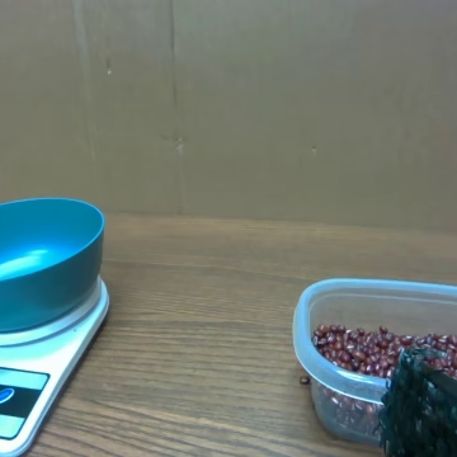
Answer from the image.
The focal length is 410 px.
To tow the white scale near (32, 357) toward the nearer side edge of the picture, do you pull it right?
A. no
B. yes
A. no
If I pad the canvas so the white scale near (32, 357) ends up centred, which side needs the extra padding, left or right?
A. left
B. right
A. left
